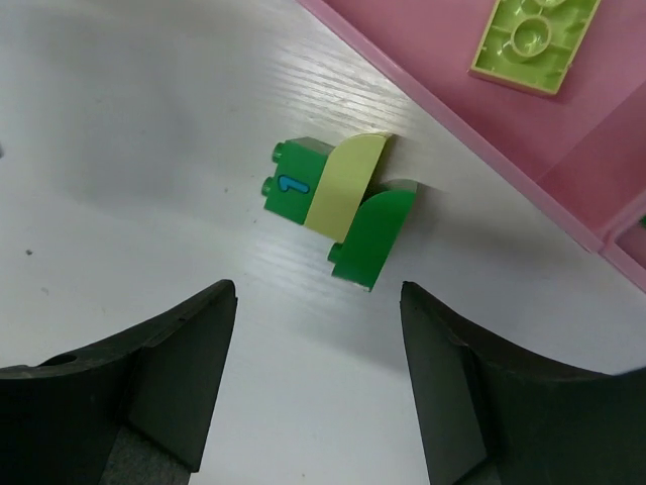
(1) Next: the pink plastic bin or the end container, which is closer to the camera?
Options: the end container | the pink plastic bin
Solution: the end container
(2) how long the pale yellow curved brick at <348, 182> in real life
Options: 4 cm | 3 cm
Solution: 4 cm
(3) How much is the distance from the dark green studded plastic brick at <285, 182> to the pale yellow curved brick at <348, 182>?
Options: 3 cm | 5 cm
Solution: 3 cm
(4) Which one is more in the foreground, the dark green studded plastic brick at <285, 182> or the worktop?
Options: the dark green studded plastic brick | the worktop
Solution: the dark green studded plastic brick
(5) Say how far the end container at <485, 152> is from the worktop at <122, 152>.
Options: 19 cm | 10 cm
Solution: 19 cm
